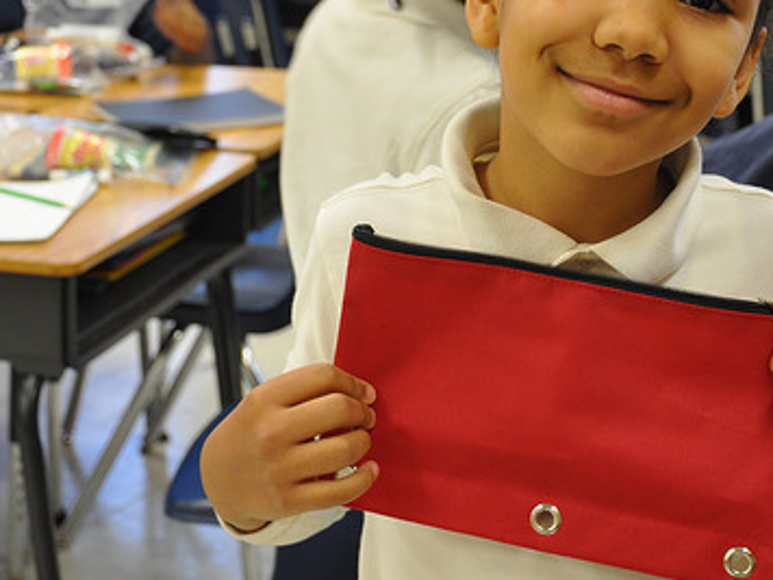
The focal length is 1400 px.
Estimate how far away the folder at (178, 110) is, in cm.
252.4
